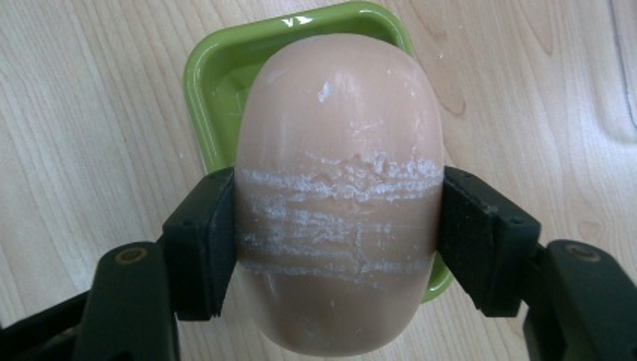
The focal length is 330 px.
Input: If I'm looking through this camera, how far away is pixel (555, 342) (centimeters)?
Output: approximately 6.1 cm
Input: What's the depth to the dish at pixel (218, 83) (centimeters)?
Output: approximately 13.7 cm
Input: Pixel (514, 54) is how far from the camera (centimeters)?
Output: approximately 18.1 cm
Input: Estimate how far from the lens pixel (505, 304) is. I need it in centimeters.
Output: approximately 7.2 cm
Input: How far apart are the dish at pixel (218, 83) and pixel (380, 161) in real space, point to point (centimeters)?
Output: approximately 9.4 cm
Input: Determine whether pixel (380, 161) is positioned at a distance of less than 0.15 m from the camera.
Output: yes
